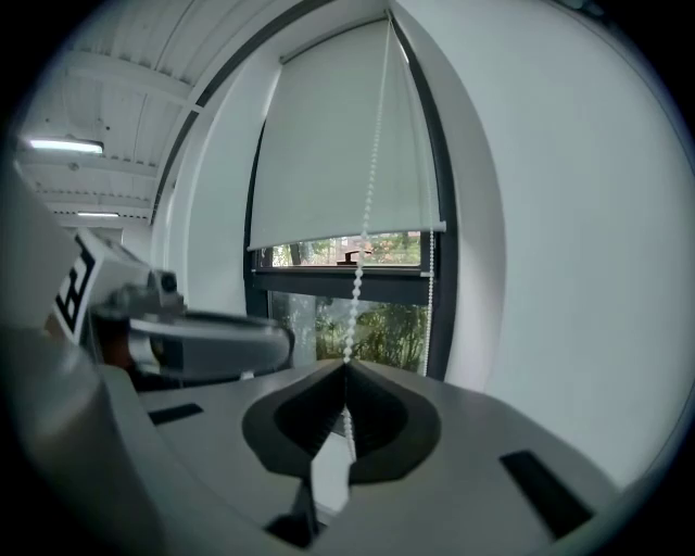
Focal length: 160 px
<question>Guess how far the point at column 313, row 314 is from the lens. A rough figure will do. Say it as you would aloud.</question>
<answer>eighty-three centimetres</answer>
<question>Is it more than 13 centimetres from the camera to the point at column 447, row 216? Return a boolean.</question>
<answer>true</answer>
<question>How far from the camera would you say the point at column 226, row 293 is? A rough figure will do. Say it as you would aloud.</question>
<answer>fifty-eight centimetres</answer>
